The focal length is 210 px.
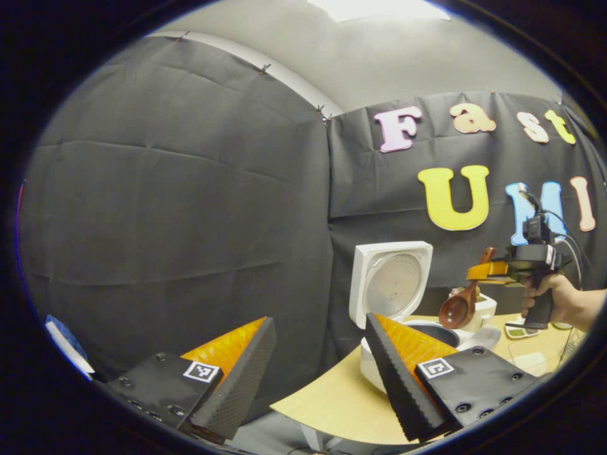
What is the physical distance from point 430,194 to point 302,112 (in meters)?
0.939

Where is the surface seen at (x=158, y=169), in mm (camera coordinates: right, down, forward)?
(-434, -196, 463)

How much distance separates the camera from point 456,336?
1.060ft

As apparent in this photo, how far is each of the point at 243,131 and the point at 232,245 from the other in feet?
1.723

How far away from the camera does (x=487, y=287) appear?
588 mm

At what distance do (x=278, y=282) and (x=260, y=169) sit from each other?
547 mm

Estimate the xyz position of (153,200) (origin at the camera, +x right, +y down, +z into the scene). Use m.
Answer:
(-0.431, -0.090, 0.459)

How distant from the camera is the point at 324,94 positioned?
2.400 meters

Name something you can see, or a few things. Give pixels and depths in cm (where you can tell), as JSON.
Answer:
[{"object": "white rice cooker", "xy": [377, 370]}, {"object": "wooden spoon", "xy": [462, 303]}, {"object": "dark inner pot", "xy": [438, 331], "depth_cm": 40.6}, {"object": "light wooden table", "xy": [330, 398]}, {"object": "white holder", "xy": [486, 308]}]

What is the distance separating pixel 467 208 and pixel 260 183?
36.80 inches

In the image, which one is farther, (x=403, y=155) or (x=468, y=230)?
(x=403, y=155)

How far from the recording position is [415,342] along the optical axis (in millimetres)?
87

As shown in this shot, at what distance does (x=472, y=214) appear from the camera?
675 millimetres

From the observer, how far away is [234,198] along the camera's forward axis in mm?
694

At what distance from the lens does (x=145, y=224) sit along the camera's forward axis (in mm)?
437

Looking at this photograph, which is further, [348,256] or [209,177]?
[348,256]

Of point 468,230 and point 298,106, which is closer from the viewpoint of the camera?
point 468,230

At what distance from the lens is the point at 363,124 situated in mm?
1126
